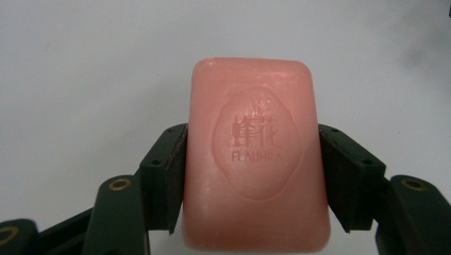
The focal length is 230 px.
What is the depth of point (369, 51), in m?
0.182
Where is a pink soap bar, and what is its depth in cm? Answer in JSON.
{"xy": [255, 209], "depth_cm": 7.0}
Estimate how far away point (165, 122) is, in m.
0.148
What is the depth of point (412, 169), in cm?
14.9
